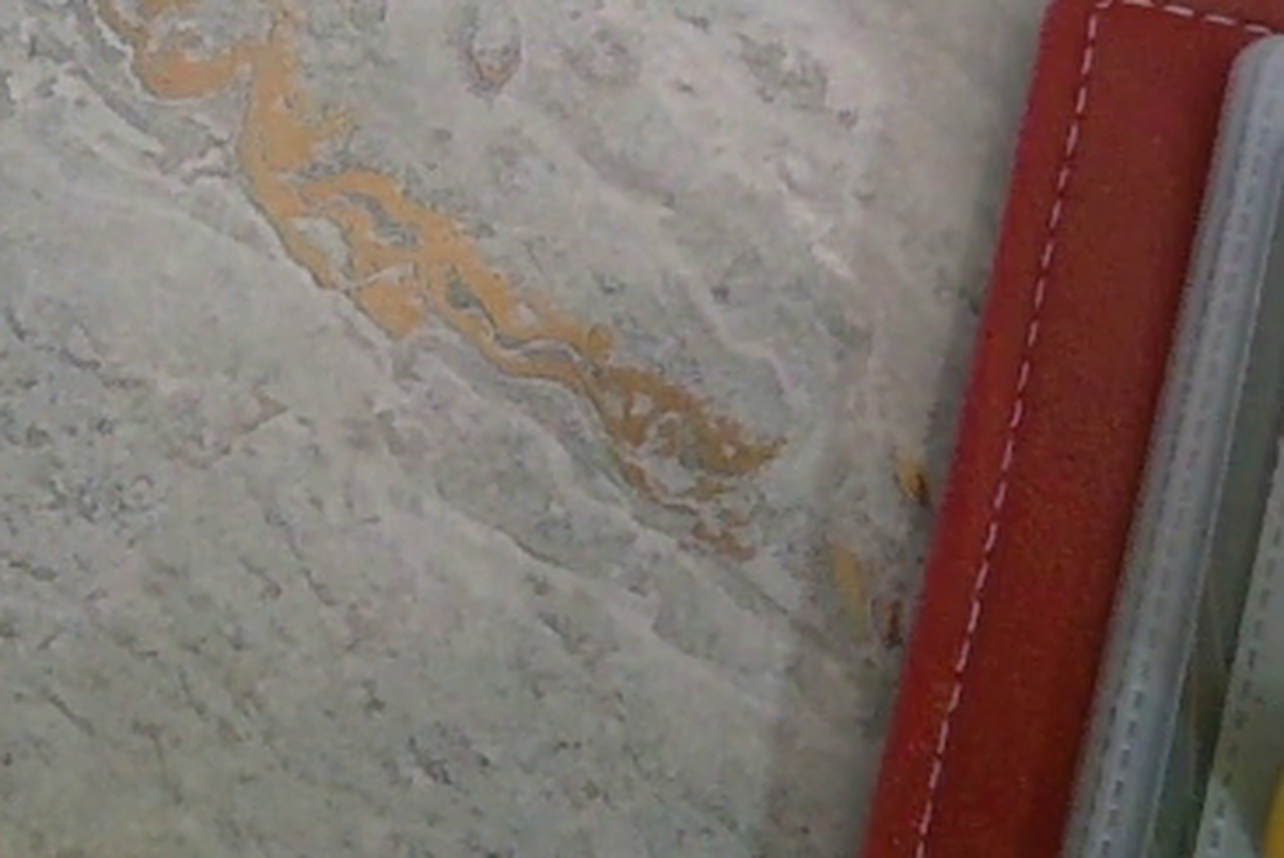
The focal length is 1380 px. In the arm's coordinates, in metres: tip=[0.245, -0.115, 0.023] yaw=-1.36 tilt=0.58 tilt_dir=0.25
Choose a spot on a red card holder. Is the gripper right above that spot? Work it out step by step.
Red card holder: pixel (1142, 43)
Spot straight below the gripper: (604, 755)
Gap right in the picture ~ 0.043 m
Gap up in the picture ~ 0.054 m
Picture right, in the arm's axes = (cos(yaw), sin(yaw)) = (cos(-1.36), sin(-1.36)) = (0.209, -0.978)
Picture up, in the arm's axes = (-sin(yaw), cos(yaw)) = (0.978, 0.209)
Move = gap right * picture right + gap up * picture up = 0.043 * (0.209, -0.978) + 0.054 * (0.978, 0.209) = (0.062, -0.031) m
New position = tip + move = (0.245, -0.115) + (0.062, -0.031) = (0.307, -0.146) m
Distance to move = sqrt(0.062**2 + (-0.031)**2) = 0.069 m
Lined up (within 0.02 m)? 0.069 >= 0.02, so no
